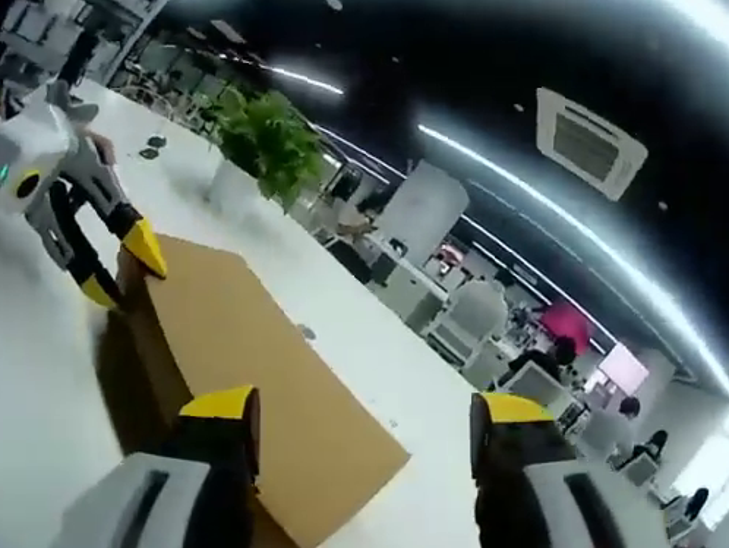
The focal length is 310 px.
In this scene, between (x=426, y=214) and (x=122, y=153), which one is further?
(x=426, y=214)

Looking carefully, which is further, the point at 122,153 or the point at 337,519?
the point at 122,153

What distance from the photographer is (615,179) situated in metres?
1.767

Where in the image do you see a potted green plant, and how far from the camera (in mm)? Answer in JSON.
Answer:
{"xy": [256, 141], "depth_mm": 635}

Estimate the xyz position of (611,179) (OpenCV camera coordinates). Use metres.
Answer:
(2.020, -0.729, 1.814)

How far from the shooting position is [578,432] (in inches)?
74.94

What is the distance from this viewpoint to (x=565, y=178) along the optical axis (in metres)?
2.538

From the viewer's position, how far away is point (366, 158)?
4.862m

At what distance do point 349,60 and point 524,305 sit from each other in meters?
4.784

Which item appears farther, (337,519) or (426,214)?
(426,214)

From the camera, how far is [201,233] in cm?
52.7

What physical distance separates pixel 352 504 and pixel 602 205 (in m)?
3.398

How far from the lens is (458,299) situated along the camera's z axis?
8.029 feet

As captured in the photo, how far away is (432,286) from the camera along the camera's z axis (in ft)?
10.642

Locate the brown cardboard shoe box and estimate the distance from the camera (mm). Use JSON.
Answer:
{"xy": [251, 377], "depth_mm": 190}

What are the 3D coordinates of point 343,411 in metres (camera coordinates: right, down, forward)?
(-0.016, 0.111, 0.231)

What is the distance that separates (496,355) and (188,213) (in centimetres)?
267.6

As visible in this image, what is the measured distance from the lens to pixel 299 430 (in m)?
0.177

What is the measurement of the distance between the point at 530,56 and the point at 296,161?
1982mm
